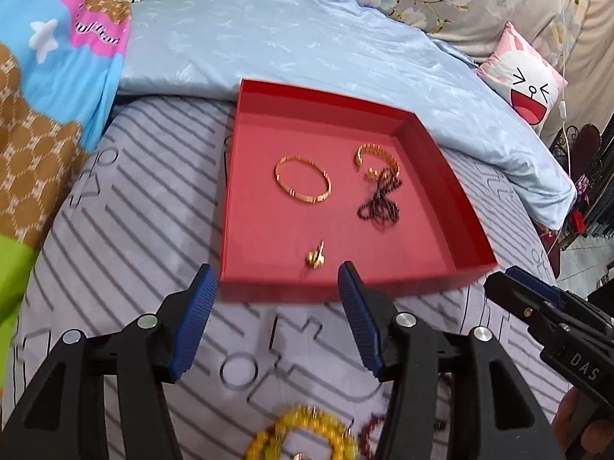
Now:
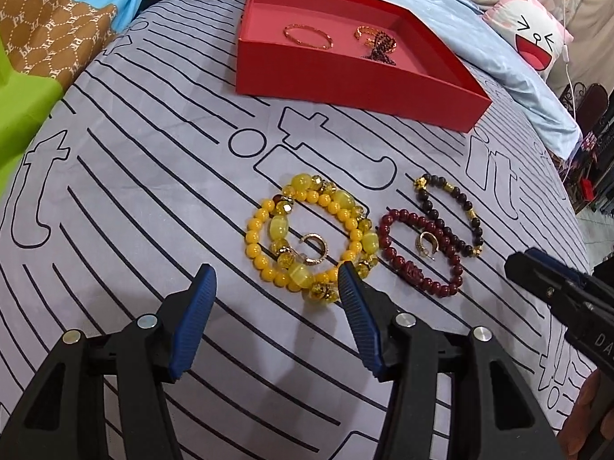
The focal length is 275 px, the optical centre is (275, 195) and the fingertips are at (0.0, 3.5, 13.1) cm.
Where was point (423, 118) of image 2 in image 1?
[422, 292]
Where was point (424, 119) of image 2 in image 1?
[423, 292]
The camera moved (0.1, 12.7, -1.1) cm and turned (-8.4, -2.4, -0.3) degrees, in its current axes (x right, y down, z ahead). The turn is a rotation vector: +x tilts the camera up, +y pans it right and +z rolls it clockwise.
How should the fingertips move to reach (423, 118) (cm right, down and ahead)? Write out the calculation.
Same point in image 1: (422, 292)
Lens distortion: too large to triangulate
Depth ~ 22.1 cm
Right of the camera ~ 13.7 cm
Down from the camera ~ -7.2 cm
Offset = (right, down, depth) - fingertips = (13.7, -7.2, 22.1) - (0.0, 3.5, 13.1) = (13.7, -10.7, 9.0) cm
Between the fingers? no
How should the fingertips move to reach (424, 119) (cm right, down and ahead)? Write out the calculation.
Same point in image 1: (423, 292)
Lens distortion: too large to triangulate
Depth ~ 22.2 cm
Right of the camera ~ 13.9 cm
Down from the camera ~ -7.1 cm
Offset = (right, down, depth) - fingertips = (13.9, -7.1, 22.2) - (0.0, 3.5, 13.1) = (13.9, -10.6, 9.1) cm
Between the fingers? no
